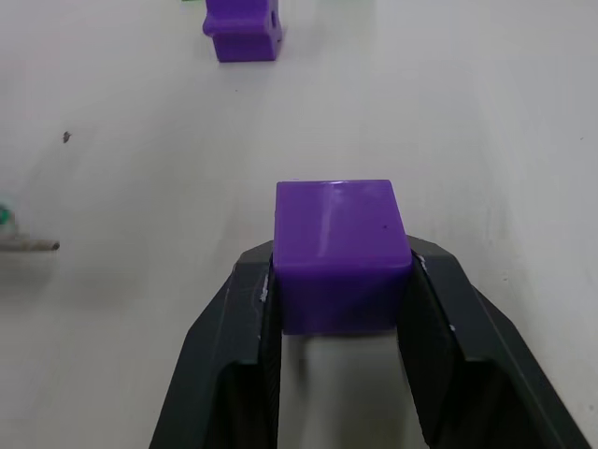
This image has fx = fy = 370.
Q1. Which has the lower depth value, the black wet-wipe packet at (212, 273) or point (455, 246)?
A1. This photo doesn't show any black wet-wipe packet.

Q2. How long would a straight line from point (530, 195) to the purple block at (341, 253) be? Roughly is fine.
A2. They're about 0.07 m apart.

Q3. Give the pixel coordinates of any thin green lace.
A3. I don't see any thin green lace in this image.

